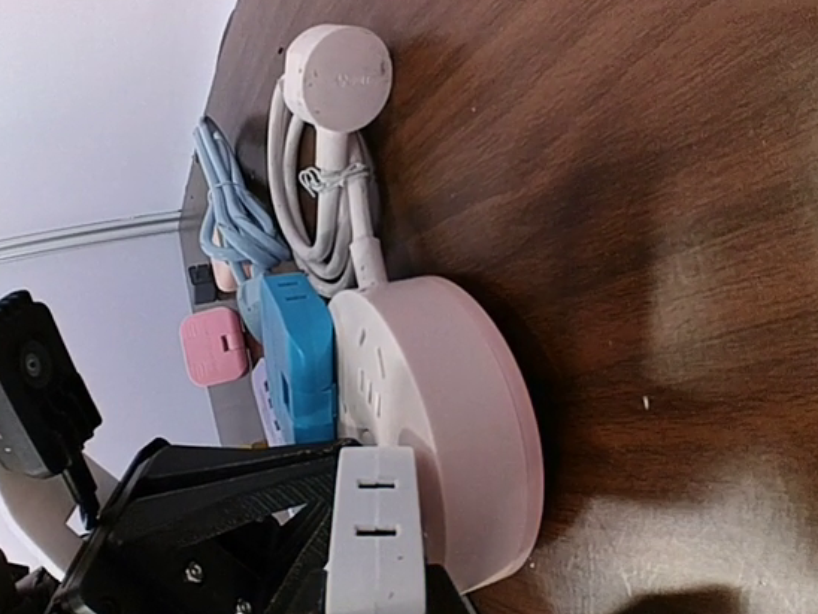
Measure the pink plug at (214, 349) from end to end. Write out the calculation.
Physical span ≈ 6.7 cm
Edge pixels: (204, 309), (223, 383)
Apparent span = √((223 − 204)² + (383 − 309)²) = 76 px
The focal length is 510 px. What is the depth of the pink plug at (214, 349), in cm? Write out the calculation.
Depth = focal length × physical span / apparent span = 510 × 6.7 / 76 = 45.0 cm
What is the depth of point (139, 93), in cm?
43.6
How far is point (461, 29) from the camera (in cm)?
12.5
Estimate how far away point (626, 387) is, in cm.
10.2
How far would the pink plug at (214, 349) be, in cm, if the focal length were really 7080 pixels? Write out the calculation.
Depth = focal length × physical span / apparent span = 7080 × 6.7 / 76 = 624.2 cm
